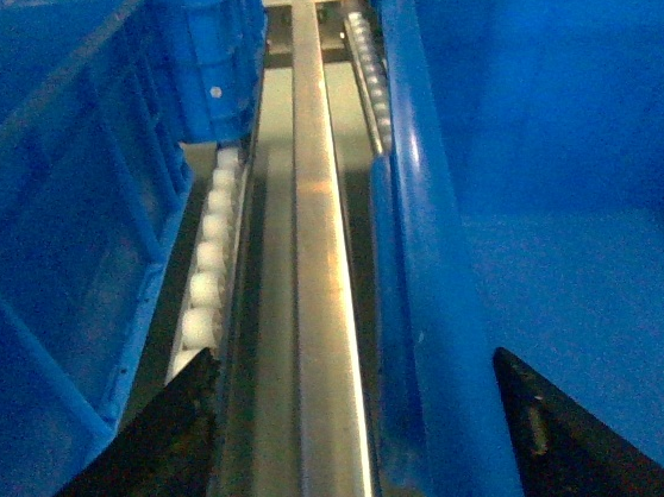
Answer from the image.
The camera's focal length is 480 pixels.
In terms of the image's left and right, which way does the blue box seen at x=51, y=238 go to reach the steel rail seen at x=319, y=321?
[A] left
[B] right
B
To reach the blue box seen at x=51, y=238 in this image, which way should the steel rail seen at x=319, y=321 go vertically?
[A] down
[B] up
B
